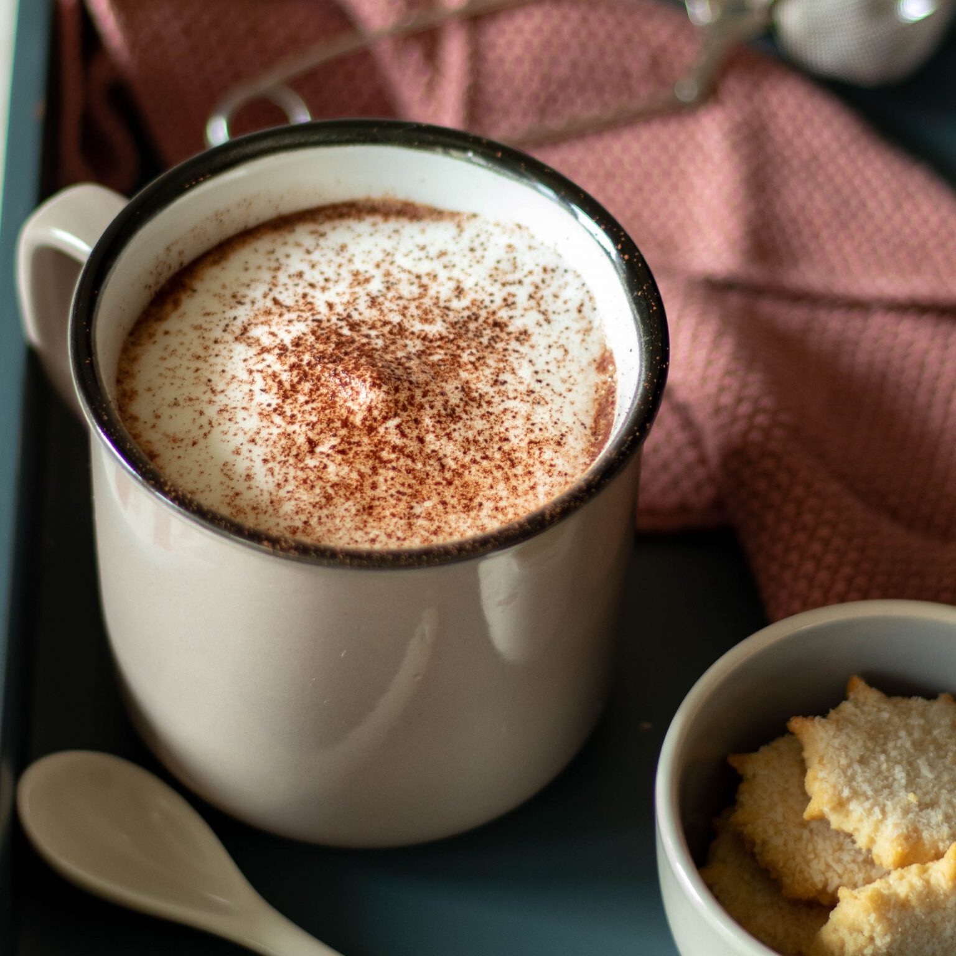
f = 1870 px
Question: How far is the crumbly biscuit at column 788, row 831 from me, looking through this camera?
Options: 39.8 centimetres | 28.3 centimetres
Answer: 28.3 centimetres

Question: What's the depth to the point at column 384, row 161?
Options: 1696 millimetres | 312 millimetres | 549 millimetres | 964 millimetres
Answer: 312 millimetres

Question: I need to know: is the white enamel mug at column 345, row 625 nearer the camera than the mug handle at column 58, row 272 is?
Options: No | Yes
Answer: Yes

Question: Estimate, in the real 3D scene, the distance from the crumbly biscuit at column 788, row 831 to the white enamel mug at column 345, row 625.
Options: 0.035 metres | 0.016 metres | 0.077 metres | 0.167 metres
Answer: 0.077 metres

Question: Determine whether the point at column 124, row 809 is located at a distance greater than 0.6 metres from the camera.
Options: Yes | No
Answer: No

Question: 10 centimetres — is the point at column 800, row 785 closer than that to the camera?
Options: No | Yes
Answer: No

